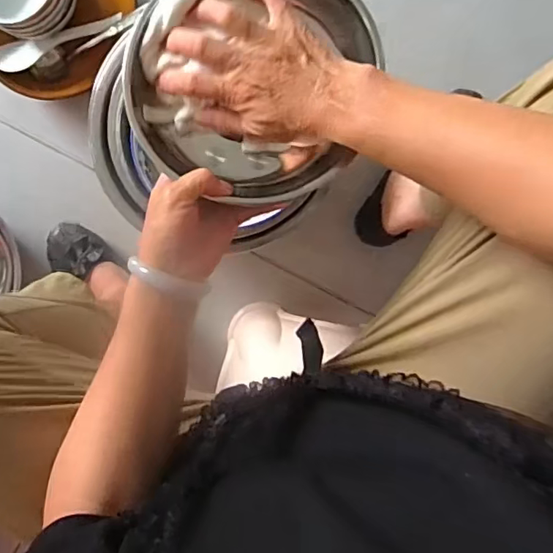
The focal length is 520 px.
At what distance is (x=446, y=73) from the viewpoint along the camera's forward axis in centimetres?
78.7

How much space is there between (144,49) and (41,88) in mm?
395

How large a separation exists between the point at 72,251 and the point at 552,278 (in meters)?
0.584

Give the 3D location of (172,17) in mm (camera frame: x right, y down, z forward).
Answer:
(-85, -210, 402)

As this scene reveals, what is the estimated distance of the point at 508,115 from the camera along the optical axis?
1.128 ft

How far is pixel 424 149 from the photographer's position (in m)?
0.363

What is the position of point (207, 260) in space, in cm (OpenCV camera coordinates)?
(-6.0, -1.3, 42.6)

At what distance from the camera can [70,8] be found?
0.652 meters

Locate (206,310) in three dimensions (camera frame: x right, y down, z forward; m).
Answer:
(-0.112, 0.050, 0.793)

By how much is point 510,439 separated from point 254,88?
0.281 meters

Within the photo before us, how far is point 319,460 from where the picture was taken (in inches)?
14.17

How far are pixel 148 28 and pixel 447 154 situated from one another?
0.254 meters

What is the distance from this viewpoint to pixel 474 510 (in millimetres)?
294

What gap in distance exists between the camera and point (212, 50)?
0.394 metres

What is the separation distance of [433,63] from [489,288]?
47.5 cm

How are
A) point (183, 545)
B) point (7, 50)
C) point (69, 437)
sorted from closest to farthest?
point (183, 545), point (69, 437), point (7, 50)

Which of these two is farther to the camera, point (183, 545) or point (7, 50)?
point (7, 50)

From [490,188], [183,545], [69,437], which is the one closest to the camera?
[183,545]

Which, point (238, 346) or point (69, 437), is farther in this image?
point (238, 346)

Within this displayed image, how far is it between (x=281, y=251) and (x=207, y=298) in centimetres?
13.4

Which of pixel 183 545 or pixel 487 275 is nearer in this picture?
pixel 183 545

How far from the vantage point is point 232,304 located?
81.1cm

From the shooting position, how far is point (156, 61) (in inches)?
16.77
